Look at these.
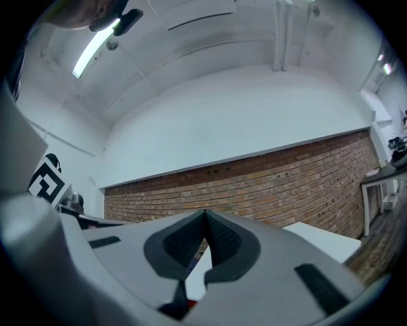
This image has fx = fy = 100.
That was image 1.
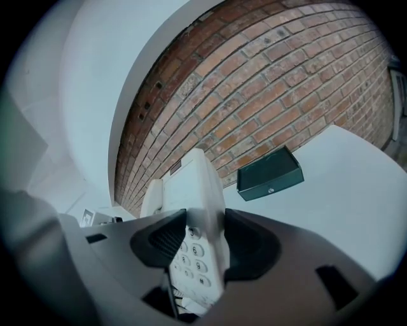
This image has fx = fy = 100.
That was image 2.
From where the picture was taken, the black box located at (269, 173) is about 31.2 centimetres away.
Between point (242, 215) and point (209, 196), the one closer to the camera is point (242, 215).
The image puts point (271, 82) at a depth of 25.2 centimetres.
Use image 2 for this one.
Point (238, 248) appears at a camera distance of 6.4 centimetres.
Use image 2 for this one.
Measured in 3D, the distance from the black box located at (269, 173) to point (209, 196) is 31.8 centimetres.
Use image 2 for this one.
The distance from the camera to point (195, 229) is 8.8 centimetres.
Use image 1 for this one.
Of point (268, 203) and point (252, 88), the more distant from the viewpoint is point (252, 88).
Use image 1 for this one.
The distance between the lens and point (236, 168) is 89.2 centimetres.
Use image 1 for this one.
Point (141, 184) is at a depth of 116.5 centimetres.
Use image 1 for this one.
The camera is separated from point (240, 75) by 118.8 centimetres.
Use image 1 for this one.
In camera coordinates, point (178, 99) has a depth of 134.6 centimetres.
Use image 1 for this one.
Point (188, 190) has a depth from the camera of 95.2 centimetres.
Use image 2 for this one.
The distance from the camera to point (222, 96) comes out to 32.7 centimetres.
